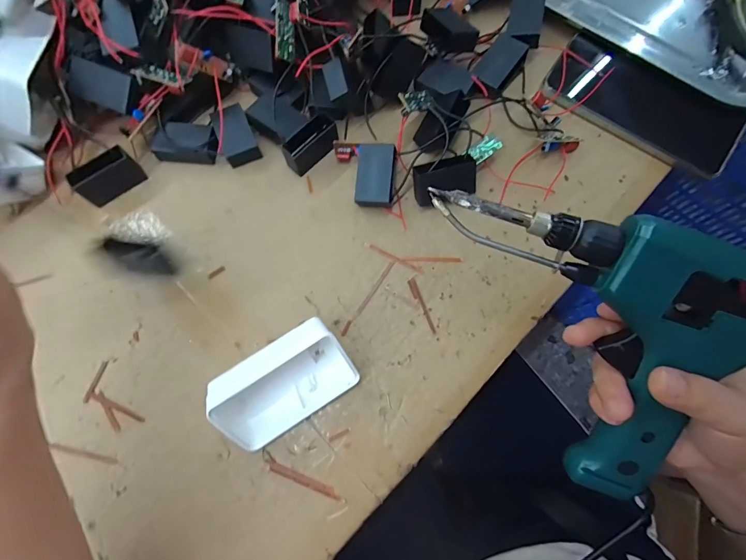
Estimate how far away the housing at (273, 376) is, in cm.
26.2
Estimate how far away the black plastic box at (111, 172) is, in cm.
31.5
